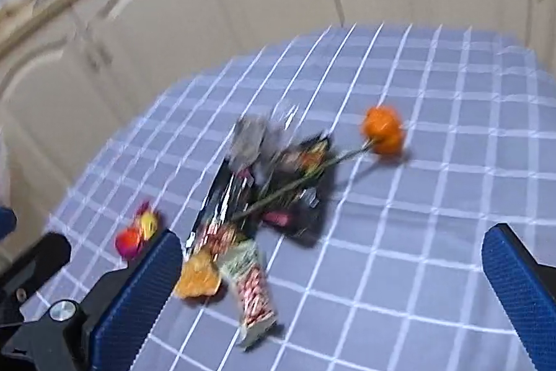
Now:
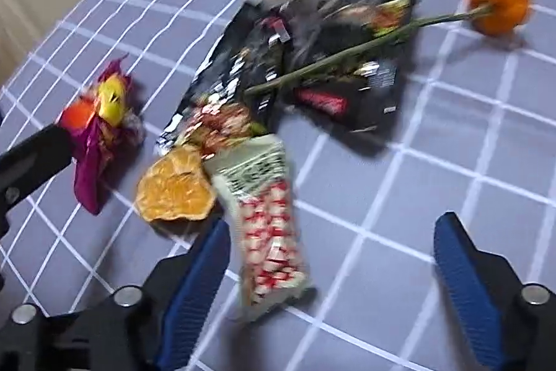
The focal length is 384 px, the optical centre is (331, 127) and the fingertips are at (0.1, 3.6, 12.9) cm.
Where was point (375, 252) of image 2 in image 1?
[314, 301]
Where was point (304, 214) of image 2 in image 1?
[273, 285]
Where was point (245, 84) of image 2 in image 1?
[231, 212]
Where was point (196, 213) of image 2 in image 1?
[211, 290]
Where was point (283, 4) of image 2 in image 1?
[246, 162]
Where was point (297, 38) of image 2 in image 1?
[260, 180]
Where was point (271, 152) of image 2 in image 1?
[250, 250]
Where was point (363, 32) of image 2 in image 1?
[297, 173]
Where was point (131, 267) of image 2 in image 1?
[174, 328]
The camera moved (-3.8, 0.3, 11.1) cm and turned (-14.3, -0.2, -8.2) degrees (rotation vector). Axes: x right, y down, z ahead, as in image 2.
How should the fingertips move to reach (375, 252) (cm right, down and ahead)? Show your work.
Match in image 1: (314, 301)
Lens distortion: too large to triangulate
Estimated depth ≈ 13.6 cm
Right of the camera ≈ 1.6 cm
Down from the camera ≈ 4.7 cm
Offset = (right, down, depth) - fingertips = (1.6, 4.7, 13.6) - (0.1, 3.6, 12.9) = (1.5, 1.1, 0.7) cm
Between the fingers? maybe
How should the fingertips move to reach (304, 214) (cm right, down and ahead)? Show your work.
Match in image 1: (273, 285)
Lens distortion: too large to triangulate
Estimated depth ≈ 14.8 cm
Right of the camera = (x - centre x) · depth / focal length = (304 - 331) · 14.8 / 384 = -1.0 cm
Down from the camera = (y - centre y) · depth / focal length = (214 - 127) · 14.8 / 384 = 3.4 cm
Offset = (right, down, depth) - fingertips = (-1.0, 3.4, 14.8) - (0.1, 3.6, 12.9) = (-1.1, -0.2, 1.9) cm
Between the fingers? no
